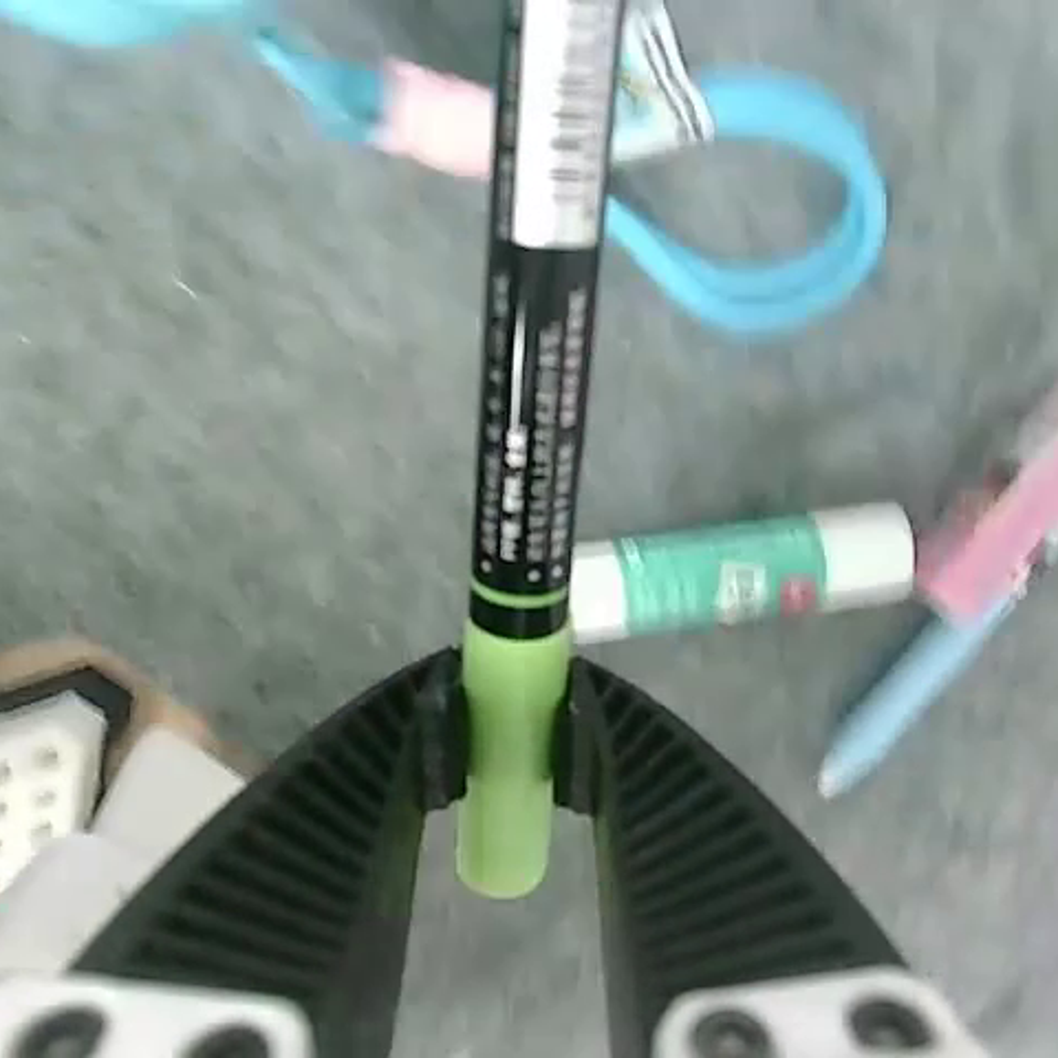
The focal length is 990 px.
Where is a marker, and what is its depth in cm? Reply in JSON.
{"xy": [556, 42], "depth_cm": 9.1}
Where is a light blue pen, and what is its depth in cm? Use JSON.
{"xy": [944, 649], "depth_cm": 25.2}
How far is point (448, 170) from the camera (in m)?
0.206
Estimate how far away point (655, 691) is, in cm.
24.7
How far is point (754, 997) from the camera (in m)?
0.076
